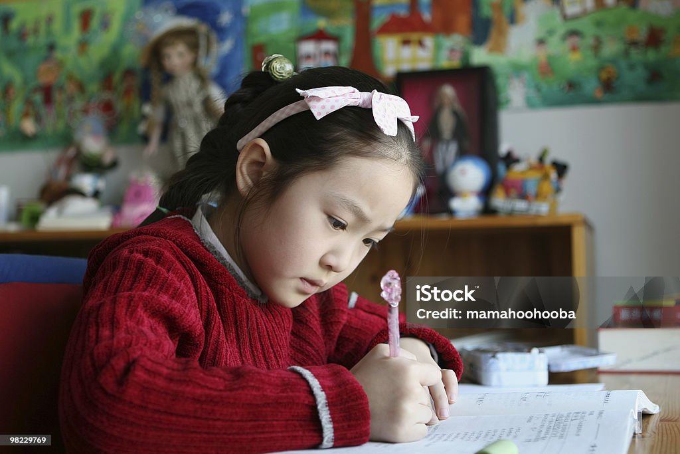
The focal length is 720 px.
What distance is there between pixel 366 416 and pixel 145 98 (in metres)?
1.81

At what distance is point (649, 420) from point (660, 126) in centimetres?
128

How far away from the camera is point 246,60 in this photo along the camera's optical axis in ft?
6.87

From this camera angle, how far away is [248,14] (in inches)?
82.4

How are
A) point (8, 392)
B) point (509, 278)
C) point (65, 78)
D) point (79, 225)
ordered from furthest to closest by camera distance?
point (65, 78) > point (79, 225) > point (509, 278) > point (8, 392)

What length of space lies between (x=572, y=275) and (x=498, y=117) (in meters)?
0.54

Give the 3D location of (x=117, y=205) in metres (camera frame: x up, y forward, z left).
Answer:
(0.07, 2.20, 0.68)

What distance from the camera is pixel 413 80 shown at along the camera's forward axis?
1892 mm

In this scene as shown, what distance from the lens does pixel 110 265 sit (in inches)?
24.6

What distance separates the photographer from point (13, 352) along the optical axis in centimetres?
66

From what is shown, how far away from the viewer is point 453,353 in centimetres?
85

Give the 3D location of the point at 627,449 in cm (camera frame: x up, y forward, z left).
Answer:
(-17, 54, -22)

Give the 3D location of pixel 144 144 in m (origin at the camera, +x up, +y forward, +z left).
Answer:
(0.25, 2.18, 0.59)

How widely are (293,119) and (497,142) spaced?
1165 mm

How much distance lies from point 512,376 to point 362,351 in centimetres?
24

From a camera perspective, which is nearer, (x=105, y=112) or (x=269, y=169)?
(x=269, y=169)

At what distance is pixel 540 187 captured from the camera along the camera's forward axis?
1661 millimetres

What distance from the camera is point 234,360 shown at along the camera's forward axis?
0.71 m

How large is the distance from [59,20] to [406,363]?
6.81 ft

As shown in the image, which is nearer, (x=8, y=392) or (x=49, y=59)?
(x=8, y=392)

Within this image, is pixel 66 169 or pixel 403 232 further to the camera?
pixel 66 169

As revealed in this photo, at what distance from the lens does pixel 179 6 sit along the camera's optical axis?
7.07 feet

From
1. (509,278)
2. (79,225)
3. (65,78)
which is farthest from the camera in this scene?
(65,78)
